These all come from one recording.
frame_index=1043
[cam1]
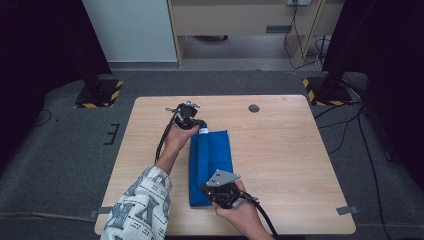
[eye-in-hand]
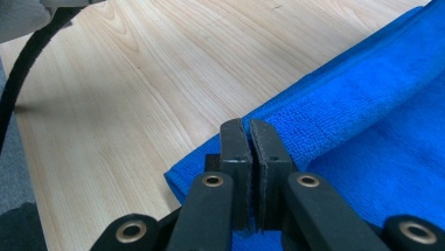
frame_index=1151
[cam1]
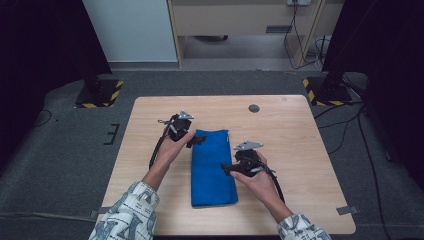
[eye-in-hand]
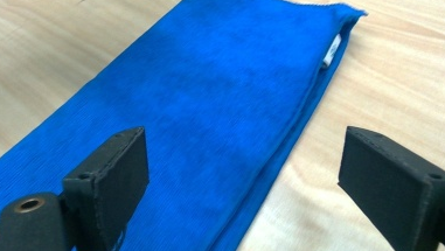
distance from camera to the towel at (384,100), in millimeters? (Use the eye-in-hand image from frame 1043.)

The towel at (384,100) sits about 160 mm away.

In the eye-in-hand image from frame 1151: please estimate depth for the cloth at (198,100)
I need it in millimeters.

Estimated at 177 mm.

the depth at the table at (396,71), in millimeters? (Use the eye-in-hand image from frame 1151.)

It's about 178 mm away.

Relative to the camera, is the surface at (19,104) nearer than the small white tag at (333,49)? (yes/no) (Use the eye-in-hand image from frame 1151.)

no

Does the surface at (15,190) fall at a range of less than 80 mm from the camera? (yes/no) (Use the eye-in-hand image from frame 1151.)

no

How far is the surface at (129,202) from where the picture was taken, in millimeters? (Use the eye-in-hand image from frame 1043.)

Roughly 177 mm from the viewpoint.

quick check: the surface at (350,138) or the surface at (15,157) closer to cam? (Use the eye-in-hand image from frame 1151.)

The surface at (350,138).

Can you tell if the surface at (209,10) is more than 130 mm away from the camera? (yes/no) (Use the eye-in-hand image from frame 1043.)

yes

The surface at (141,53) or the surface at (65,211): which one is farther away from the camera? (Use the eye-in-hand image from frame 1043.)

I'd go with the surface at (141,53).

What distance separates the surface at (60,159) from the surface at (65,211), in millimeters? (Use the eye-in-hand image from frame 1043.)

I'd say 46 mm.

